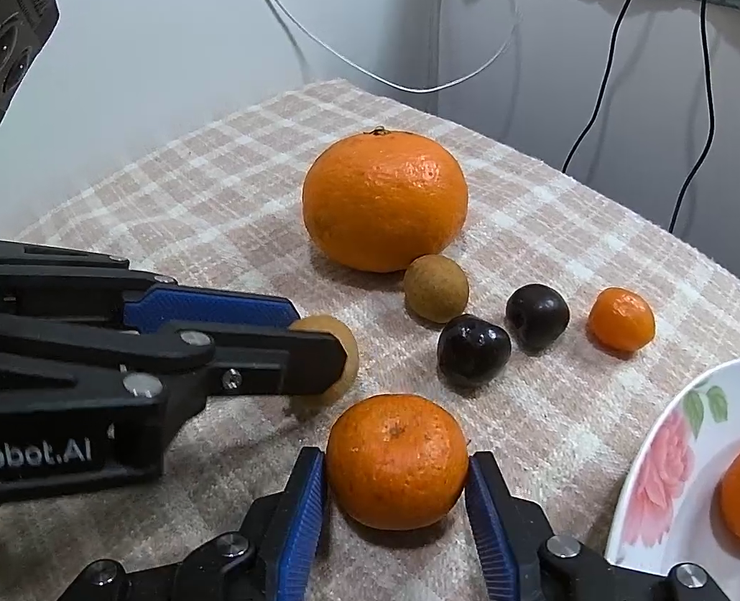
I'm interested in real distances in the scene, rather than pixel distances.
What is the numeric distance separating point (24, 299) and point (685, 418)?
0.205 meters

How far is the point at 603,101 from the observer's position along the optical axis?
1.188 ft

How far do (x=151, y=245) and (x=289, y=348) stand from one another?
0.495 ft

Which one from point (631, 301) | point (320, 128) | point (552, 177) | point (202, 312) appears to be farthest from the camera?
point (320, 128)

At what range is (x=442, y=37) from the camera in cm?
46.0

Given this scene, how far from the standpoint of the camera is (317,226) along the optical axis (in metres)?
0.182

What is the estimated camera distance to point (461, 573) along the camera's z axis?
0.359 ft

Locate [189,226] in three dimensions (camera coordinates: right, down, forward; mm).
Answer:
(-101, -43, 232)

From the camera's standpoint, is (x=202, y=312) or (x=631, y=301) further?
(x=631, y=301)

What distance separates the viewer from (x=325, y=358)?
12.5 centimetres

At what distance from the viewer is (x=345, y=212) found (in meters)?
0.172

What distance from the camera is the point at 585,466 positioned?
129 millimetres

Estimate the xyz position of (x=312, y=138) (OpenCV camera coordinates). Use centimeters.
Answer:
(-4.1, -11.6, 30.0)

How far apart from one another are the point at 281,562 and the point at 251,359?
1.93 inches

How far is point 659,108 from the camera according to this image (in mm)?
319

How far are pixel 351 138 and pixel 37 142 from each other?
0.830ft

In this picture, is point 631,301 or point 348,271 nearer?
point 631,301

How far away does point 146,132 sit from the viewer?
1.018 ft

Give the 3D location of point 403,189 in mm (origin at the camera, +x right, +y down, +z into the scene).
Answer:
(12, -43, 167)

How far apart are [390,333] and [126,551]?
128mm

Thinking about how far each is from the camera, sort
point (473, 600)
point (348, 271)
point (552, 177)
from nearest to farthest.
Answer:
point (473, 600)
point (348, 271)
point (552, 177)

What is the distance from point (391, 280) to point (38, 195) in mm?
283
